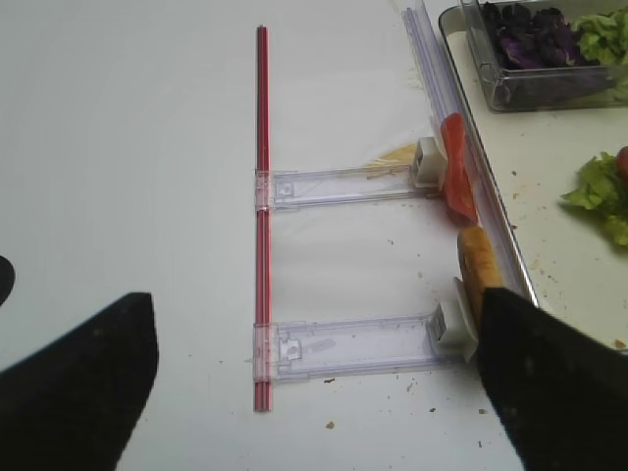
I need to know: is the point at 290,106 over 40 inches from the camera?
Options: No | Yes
No
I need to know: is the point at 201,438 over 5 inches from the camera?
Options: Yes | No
Yes
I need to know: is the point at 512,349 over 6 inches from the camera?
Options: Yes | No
No
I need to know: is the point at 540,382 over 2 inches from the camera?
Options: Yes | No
Yes
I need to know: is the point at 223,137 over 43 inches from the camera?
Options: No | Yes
No
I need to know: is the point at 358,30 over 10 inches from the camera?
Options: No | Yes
Yes
